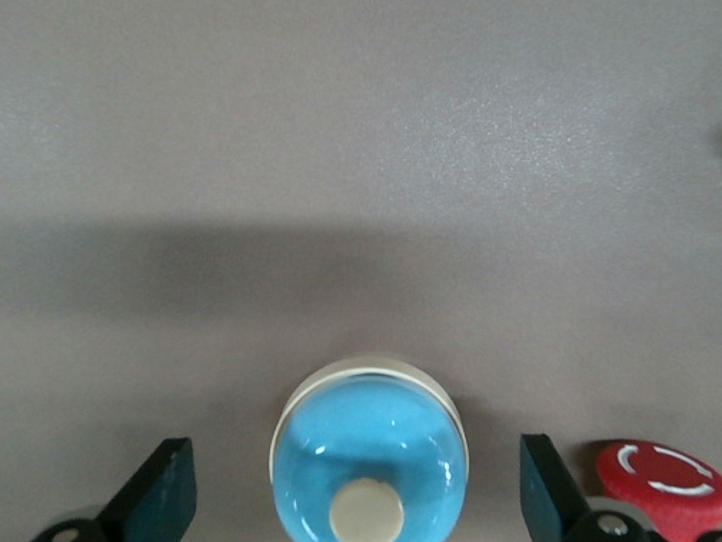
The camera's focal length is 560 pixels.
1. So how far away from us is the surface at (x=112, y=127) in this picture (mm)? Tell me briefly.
Depth: 178 millimetres.
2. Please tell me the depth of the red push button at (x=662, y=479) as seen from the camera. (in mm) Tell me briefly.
Maybe 161 millimetres.
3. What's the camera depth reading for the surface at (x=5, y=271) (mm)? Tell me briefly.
Close to 185 millimetres.
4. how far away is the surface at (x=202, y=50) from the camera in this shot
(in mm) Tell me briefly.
174 millimetres from the camera.
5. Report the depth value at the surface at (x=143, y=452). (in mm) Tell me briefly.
Roughly 190 millimetres.
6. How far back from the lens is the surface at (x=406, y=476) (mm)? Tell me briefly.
Approximately 155 millimetres.
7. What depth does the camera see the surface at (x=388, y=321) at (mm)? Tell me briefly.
Estimated at 181 millimetres.
